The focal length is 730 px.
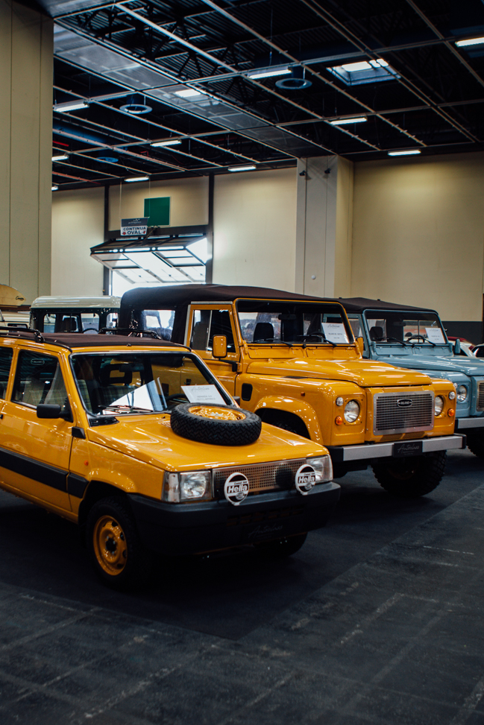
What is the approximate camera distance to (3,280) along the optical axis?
13.8 meters

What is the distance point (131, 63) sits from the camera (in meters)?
18.0

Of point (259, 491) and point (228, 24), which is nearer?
point (259, 491)

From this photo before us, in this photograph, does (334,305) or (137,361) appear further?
(334,305)

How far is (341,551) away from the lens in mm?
5812

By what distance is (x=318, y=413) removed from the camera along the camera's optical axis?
257 inches

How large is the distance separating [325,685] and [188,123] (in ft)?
74.1

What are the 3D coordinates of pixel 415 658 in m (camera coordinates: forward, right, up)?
(3.85, 0.92, -1.58)

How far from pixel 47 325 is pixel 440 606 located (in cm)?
1457

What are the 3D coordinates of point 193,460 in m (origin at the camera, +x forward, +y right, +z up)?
(4.43, -0.30, -0.60)

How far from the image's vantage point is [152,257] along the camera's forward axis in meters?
29.2

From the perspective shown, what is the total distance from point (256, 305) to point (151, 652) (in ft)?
15.3

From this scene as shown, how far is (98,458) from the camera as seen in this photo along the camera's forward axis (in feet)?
15.4

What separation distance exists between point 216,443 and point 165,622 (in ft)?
3.99

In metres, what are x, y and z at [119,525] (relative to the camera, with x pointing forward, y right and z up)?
(4.56, -0.78, -1.05)

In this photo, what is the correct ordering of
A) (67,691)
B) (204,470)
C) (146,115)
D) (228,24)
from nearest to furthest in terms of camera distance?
(67,691)
(204,470)
(228,24)
(146,115)

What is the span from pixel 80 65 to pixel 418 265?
13.3 meters

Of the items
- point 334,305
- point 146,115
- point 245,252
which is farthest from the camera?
point 245,252

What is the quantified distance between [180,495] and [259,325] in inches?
148

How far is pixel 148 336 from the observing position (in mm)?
6532

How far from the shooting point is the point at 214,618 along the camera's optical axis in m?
4.27

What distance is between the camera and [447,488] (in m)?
8.51

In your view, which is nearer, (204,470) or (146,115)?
(204,470)
